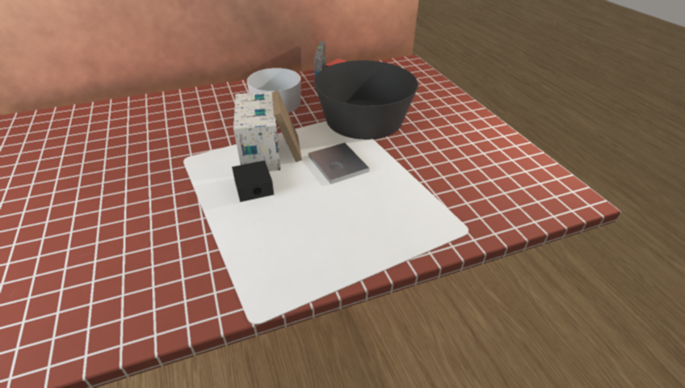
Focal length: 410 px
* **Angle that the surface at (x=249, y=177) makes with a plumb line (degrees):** 90
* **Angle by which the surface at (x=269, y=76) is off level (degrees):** 89
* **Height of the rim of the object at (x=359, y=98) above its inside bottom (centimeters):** 9.4
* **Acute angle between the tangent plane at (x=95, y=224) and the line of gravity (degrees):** 90
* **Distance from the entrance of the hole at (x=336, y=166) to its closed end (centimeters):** 0.5
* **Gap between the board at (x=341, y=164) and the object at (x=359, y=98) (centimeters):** 3.2
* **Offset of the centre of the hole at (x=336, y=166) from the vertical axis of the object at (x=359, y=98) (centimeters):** 21.5
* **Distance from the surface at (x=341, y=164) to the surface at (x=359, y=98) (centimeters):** 28.9
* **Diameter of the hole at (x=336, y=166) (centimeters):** 2.8
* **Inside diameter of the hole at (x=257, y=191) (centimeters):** 1.7
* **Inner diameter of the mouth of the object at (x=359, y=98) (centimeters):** 22.9
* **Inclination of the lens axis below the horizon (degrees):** 40
